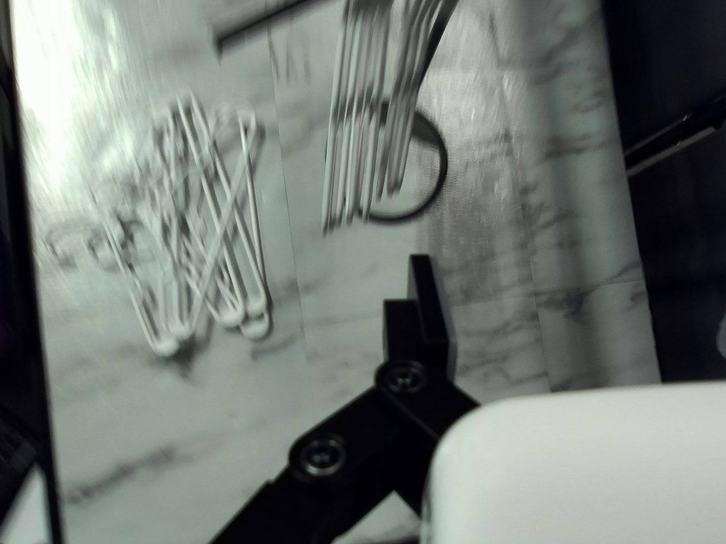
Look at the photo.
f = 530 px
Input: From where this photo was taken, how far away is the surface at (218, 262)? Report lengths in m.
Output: 0.582
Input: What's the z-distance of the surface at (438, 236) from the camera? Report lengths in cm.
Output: 63.3
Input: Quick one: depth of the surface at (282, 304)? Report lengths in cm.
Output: 59.9
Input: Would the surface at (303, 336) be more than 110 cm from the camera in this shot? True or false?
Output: false
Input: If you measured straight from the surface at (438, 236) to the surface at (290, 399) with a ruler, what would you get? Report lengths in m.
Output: 0.255
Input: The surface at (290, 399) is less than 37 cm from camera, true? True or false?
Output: false
